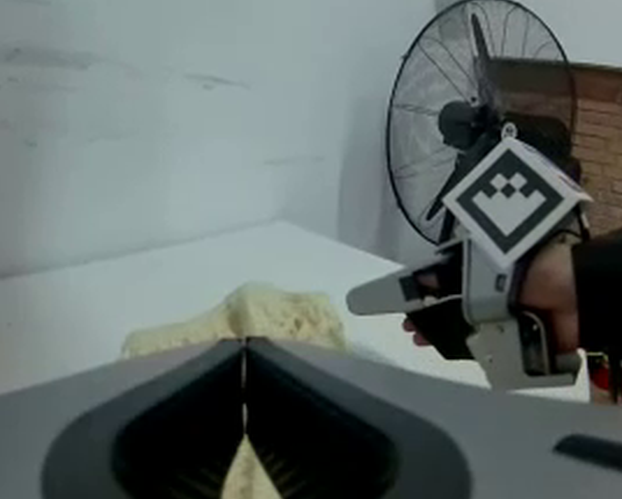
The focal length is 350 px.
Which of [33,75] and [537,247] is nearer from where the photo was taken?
[537,247]

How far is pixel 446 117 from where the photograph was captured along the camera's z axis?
993mm

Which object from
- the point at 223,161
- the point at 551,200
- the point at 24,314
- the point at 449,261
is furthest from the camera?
the point at 223,161

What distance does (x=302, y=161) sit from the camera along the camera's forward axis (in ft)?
2.677

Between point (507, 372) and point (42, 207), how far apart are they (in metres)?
0.515

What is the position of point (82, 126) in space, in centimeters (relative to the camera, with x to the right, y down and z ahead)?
(-29.6, -15.4, 37.3)

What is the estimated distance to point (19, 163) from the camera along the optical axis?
1.059 ft

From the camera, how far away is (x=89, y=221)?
431 mm

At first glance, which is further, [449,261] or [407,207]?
[407,207]

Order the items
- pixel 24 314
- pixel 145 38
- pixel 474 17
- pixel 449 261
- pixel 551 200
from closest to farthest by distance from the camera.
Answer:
pixel 551 200 → pixel 449 261 → pixel 24 314 → pixel 145 38 → pixel 474 17

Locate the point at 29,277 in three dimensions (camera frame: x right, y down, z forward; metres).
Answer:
(-0.363, 0.053, 0.374)

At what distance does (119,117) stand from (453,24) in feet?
2.836

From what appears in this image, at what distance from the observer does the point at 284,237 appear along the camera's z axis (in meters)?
0.705

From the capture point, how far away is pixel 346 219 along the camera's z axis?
1109 mm

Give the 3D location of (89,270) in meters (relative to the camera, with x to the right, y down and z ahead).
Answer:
(-0.307, 0.040, 0.436)

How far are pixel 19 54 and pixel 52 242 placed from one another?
0.251m

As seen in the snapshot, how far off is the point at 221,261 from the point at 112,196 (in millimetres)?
200

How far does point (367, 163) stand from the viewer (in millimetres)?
1120

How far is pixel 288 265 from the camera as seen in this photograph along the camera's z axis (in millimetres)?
586

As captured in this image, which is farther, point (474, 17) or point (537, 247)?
point (474, 17)

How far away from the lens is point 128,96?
1.352 feet

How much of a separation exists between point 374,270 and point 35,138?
55.8cm

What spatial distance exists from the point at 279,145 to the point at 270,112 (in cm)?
7.9
